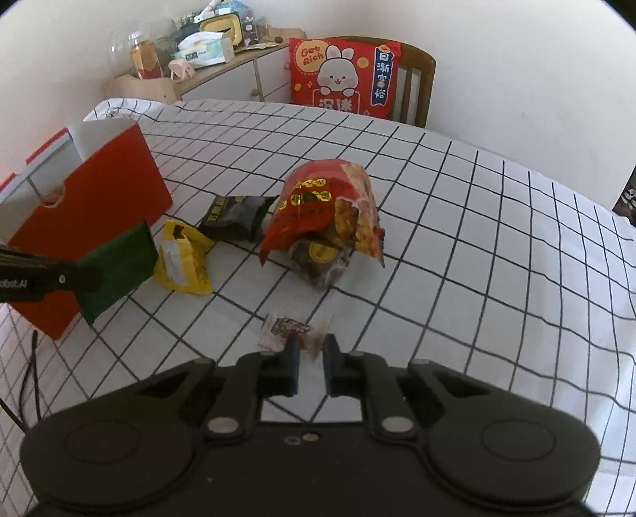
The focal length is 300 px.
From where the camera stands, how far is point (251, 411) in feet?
0.202

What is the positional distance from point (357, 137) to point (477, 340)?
0.931ft

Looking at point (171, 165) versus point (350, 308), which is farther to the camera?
point (171, 165)

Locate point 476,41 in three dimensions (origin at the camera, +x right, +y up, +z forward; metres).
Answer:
(0.489, 0.685, 0.578)

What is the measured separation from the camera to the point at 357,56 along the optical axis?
708 mm

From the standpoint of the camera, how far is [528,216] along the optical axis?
24.8 centimetres

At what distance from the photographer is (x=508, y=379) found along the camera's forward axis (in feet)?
0.527

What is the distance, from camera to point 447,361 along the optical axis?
0.578 ft

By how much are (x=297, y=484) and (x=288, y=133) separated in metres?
0.397

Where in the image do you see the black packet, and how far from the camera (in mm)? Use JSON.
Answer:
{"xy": [239, 217], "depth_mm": 235}

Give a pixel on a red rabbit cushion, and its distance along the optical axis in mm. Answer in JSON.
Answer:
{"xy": [342, 76], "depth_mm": 754}

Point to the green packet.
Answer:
[119, 267]

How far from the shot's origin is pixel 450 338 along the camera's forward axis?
0.611 ft

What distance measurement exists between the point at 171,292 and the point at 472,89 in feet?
3.250

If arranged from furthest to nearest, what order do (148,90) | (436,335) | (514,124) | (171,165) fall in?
(514,124)
(148,90)
(171,165)
(436,335)

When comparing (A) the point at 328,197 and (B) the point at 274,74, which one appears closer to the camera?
(A) the point at 328,197

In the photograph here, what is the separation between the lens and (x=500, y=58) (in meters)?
0.576

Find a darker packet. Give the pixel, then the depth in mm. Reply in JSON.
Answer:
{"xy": [318, 259], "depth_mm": 204}

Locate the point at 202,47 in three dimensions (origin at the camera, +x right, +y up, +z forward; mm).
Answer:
(-297, 599, 582)

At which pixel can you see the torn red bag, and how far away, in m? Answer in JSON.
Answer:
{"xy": [326, 207], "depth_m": 0.194}

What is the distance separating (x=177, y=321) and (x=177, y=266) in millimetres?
43

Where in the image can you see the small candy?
(290, 328)

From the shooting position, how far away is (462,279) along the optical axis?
21.3 centimetres
